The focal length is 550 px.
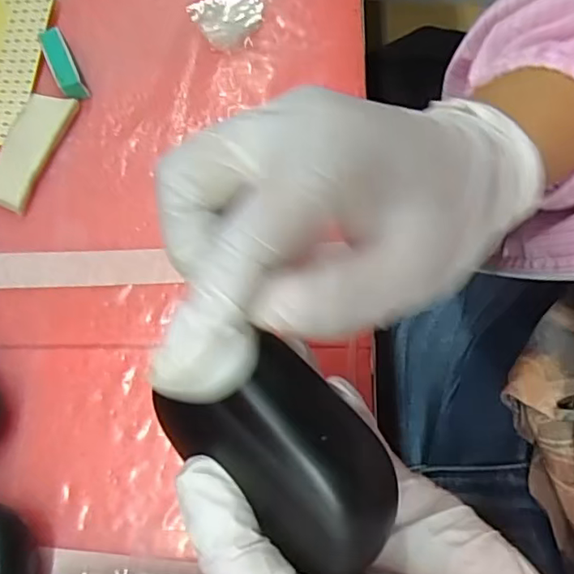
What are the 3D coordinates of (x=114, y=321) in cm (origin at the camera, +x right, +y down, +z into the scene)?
(-8.7, 1.7, 27.9)

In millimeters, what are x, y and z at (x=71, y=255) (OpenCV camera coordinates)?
(-113, -16, 290)

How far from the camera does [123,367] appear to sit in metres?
0.272

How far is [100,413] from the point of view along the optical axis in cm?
26.6

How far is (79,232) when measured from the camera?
29.4 centimetres

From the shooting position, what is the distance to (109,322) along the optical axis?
27.8 centimetres

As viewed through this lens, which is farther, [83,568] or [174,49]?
[174,49]

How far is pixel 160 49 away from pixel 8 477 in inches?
9.65

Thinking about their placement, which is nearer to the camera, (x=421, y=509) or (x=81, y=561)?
(x=421, y=509)

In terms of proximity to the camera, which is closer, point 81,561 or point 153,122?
point 81,561

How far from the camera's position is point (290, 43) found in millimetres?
331

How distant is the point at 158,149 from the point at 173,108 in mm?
27

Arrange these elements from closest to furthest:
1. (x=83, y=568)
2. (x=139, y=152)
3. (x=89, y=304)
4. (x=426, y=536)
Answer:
(x=426, y=536) < (x=83, y=568) < (x=89, y=304) < (x=139, y=152)

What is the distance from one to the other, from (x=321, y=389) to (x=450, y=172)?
0.074 metres

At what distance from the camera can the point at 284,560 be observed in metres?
0.154

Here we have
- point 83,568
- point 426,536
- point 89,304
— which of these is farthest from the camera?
point 89,304

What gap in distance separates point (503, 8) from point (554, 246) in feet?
0.381

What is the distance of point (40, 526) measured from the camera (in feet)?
0.819

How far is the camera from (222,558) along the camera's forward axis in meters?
0.147

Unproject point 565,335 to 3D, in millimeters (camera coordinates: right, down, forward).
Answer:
(133, 23, 265)

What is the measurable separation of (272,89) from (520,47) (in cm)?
13.5

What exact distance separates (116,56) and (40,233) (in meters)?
0.117

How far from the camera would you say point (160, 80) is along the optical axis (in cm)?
32.1
